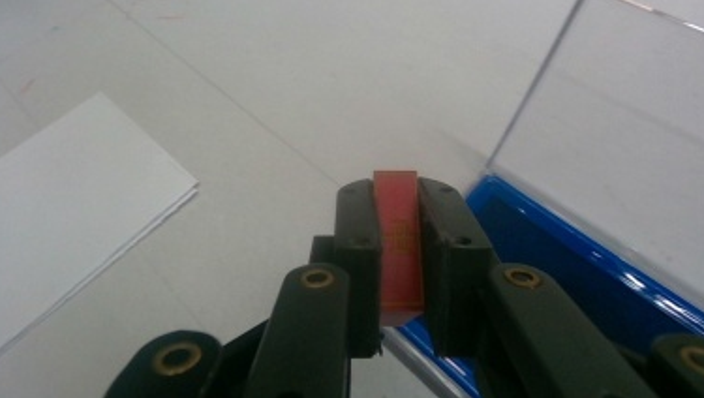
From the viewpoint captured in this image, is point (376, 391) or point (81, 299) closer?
point (376, 391)

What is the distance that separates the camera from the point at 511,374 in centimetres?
6.3

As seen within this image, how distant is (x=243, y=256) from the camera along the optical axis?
19.5 cm

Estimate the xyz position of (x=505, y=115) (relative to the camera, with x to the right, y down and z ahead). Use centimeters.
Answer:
(8.5, -4.6, 22.3)

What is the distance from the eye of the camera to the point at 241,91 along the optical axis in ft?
0.814

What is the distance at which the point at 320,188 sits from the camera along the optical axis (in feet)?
0.688

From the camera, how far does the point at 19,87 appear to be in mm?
266

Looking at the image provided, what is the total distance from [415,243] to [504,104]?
0.162 metres

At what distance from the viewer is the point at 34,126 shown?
0.248 metres

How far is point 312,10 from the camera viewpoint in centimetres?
28.0

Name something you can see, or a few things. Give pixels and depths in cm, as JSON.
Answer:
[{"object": "flat red block", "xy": [397, 244], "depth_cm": 9.5}, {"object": "blue box", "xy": [562, 267], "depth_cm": 16.6}]

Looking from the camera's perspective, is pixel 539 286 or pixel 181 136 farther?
pixel 181 136

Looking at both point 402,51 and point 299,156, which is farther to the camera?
point 402,51

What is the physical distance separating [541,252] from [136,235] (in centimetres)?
19.1

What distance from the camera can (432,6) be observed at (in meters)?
0.273

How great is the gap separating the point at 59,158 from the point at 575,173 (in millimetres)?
282

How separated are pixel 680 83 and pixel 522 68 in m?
0.086

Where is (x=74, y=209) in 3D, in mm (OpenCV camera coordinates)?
(-147, 5, 216)
